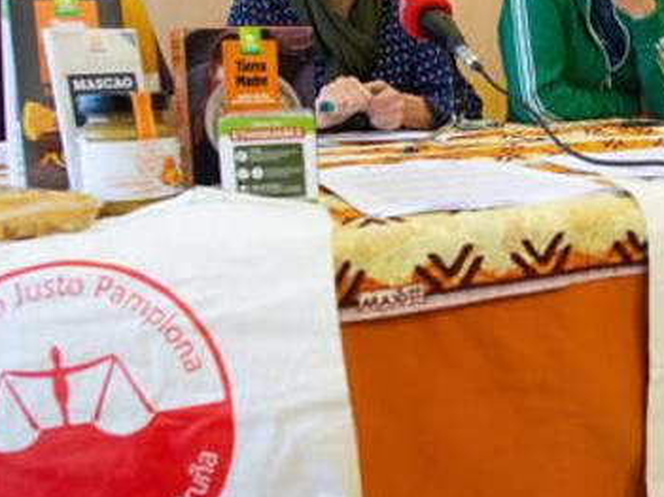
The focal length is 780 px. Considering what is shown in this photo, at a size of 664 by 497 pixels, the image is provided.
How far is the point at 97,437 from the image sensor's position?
493 millimetres

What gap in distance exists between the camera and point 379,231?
54 centimetres

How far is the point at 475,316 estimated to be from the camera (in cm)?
57

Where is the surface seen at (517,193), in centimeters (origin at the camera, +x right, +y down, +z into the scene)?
(15, -4, 62)

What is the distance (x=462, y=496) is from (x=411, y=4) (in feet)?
2.54

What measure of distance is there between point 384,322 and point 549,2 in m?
1.33

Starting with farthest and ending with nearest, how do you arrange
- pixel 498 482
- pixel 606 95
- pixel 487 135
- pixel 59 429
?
pixel 606 95 → pixel 487 135 → pixel 498 482 → pixel 59 429

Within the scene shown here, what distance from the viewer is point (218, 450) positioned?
0.50 meters

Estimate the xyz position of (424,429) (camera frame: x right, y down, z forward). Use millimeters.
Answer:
(69, 131, 576)

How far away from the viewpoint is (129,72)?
0.64m

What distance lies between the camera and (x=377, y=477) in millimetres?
571

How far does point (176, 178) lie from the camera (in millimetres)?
650

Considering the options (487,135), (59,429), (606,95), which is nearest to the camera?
(59,429)

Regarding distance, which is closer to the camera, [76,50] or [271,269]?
[271,269]

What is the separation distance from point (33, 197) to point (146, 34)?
9.8 inches

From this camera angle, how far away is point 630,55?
165cm

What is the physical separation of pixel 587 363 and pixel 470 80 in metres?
1.48

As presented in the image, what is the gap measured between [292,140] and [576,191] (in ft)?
0.74

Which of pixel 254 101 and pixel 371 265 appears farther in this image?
pixel 254 101

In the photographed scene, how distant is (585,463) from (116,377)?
13.9 inches

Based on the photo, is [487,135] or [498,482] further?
[487,135]

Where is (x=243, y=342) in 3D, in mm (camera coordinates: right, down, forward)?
(-50, 56, 501)

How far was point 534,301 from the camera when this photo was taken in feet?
1.90
